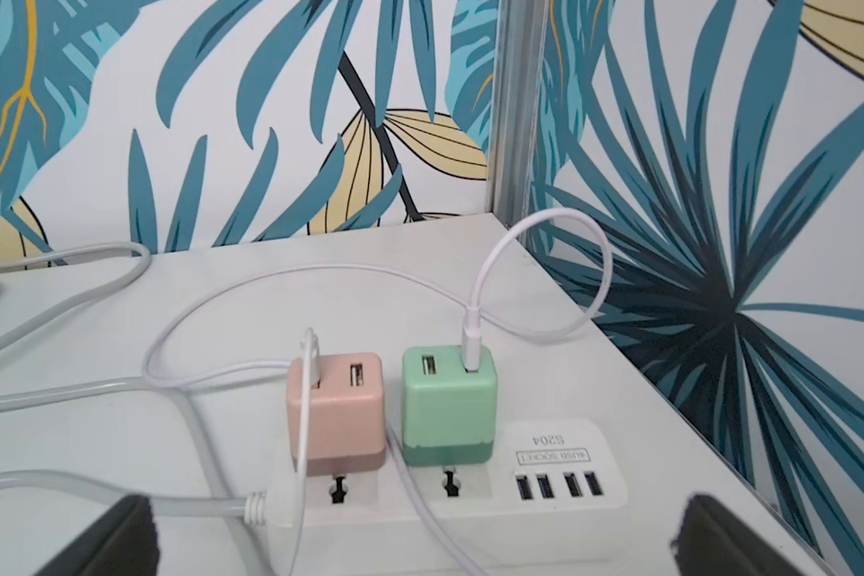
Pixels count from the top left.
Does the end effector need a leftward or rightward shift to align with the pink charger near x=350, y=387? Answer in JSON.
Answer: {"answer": "left"}
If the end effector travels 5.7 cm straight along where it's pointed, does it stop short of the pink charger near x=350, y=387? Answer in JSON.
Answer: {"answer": true}
